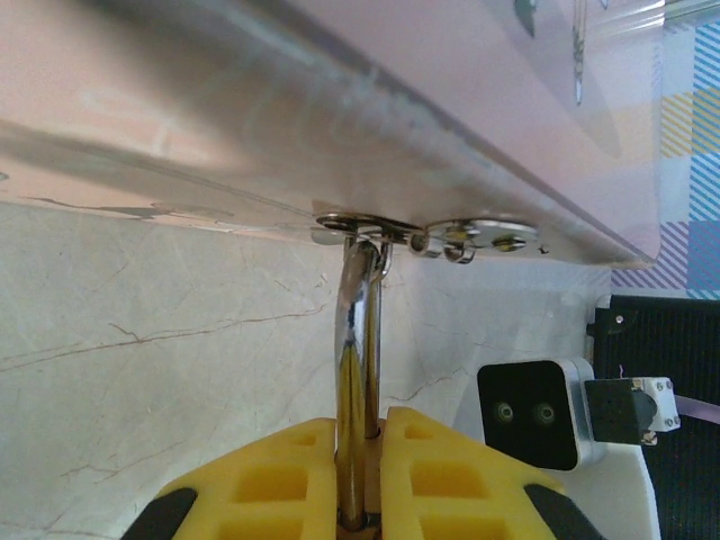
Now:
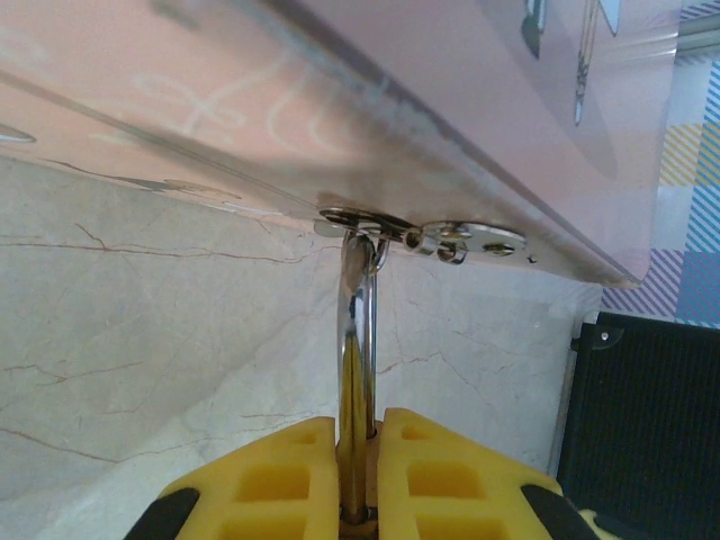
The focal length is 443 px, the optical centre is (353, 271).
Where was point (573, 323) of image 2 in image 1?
[586, 309]
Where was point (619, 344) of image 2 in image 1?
[634, 326]
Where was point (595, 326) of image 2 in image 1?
[609, 310]
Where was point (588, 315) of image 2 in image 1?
[601, 300]
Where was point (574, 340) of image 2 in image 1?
[589, 325]
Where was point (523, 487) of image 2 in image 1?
on the gripper
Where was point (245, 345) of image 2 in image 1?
[279, 402]
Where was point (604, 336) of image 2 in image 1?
[619, 320]
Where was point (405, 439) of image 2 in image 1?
on the gripper
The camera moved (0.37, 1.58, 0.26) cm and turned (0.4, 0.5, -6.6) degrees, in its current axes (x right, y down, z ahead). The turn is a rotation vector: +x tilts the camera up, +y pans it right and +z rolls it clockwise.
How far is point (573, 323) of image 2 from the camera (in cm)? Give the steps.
Match in image 1: (586, 309)
Lens distortion: small
With the camera's turn undone = (586, 309) rotated by (-0.4, -0.5, 6.6) degrees = (575, 338)
Shift in y = 338 − 323 = 15 px
Pixels from centre = 338 − 271 = 67 px
Depth = (focal length × move down − pixels from centre × move ahead) ÷ shift = (443 × 1.58 − 67 × 0.26) ÷ 15 = (699.94 − 17.42) ÷ 15 = 682.52 ÷ 15 = 45.5 cm
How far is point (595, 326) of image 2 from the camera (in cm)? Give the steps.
Match in image 1: (609, 310)
Lens distortion: small
With the camera's turn undone = (609, 310) rotated by (-0.4, -0.5, 6.6) degrees = (598, 342)
Shift in y = 342 − 326 = 16 px
Pixels from centre = 342 − 271 = 71 px
Depth = (focal length × move down − pixels from centre × move ahead) ÷ shift = (443 × 1.58 − 71 × 0.26) ÷ 16 = (699.94 − 18.46) ÷ 16 = 681.48 ÷ 16 = 42.6 cm
